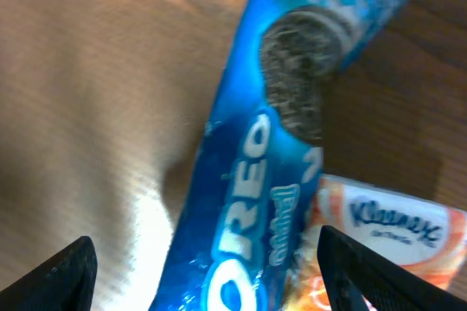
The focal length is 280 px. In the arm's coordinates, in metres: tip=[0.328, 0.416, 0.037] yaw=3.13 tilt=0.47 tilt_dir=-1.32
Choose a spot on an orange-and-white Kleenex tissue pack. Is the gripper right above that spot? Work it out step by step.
Orange-and-white Kleenex tissue pack: pixel (383, 233)
Spot straight below the gripper: (203, 246)
Error right in the image ≈ 0.065 m
Error up in the image ≈ 0.007 m
Image right, in the arm's axes = (cos(yaw), sin(yaw)) = (cos(3.13), sin(3.13)) = (-1.000, 0.012)
Image up, in the arm's axes = (-sin(yaw), cos(yaw)) = (-0.012, -1.000)
Move = error right × image right + error up × image up = 0.065 × (-1.000, 0.012) + 0.007 × (-0.012, -1.000) = (-0.065, -0.006) m
New position = tip + move = (0.328, 0.416) + (-0.065, -0.006) = (0.263, 0.410) m
Length of the move = √((-0.065)² + (-0.006)²) = 0.065 m
Lined up (within 0.02 m)? 0.065 ≥ 0.02, so no
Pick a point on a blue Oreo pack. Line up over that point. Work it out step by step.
Blue Oreo pack: pixel (262, 199)
Spot straight below the gripper: (203, 246)
Error right in the image ≈ 0.022 m
Error up in the image ≈ 0.019 m
Image right, in the arm's axes = (cos(yaw), sin(yaw)) = (cos(3.13), sin(3.13)) = (-1.000, 0.012)
Image up, in the arm's axes = (-sin(yaw), cos(yaw)) = (-0.012, -1.000)
Move = error right × image right + error up × image up = 0.022 × (-1.000, 0.012) + 0.019 × (-0.012, -1.000) = (-0.022, -0.019) m
New position = tip + move = (0.328, 0.416) + (-0.022, -0.019) = (0.306, 0.397) m
Length of the move = √((-0.022)² + (-0.019)²) = 0.029 m
Lined up already (within 0.02 m)? 0.029 ≥ 0.02, so no
